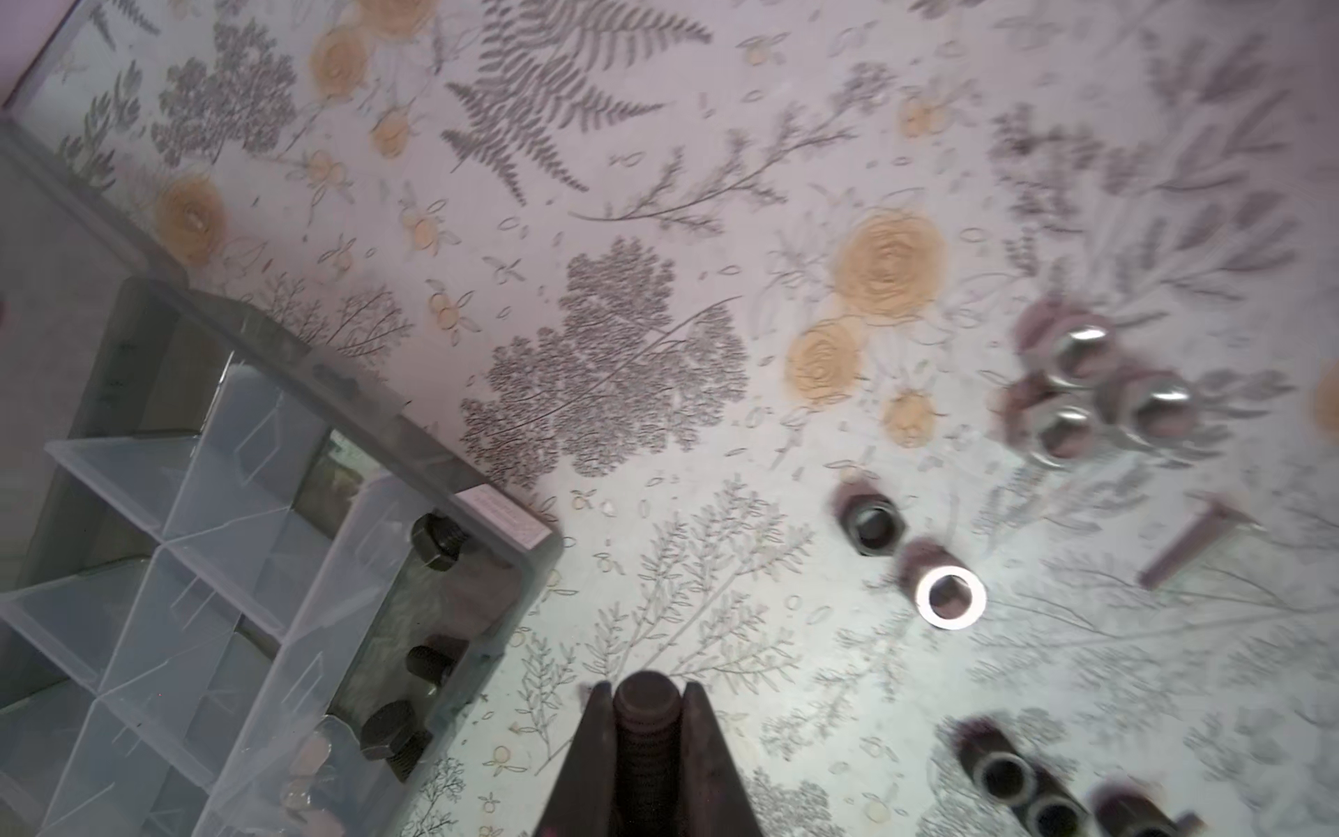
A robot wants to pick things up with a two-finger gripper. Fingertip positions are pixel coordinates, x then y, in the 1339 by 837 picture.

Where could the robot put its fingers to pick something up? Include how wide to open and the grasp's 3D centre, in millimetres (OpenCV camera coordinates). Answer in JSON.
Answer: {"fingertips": [[829, 561], [911, 479]], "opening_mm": 43, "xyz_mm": [84, 33, 184]}

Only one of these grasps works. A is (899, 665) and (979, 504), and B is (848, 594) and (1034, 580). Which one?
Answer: A

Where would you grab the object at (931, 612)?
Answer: [[929, 667], [961, 513]]

